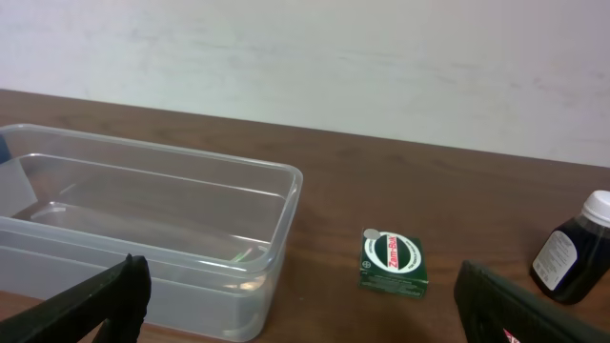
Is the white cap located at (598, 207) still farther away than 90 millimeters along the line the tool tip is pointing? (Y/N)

Y.

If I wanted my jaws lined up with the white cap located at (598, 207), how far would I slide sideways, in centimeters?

right: 25.6

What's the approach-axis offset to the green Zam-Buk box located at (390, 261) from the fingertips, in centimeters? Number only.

16.3

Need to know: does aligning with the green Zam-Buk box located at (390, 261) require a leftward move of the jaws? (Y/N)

N.

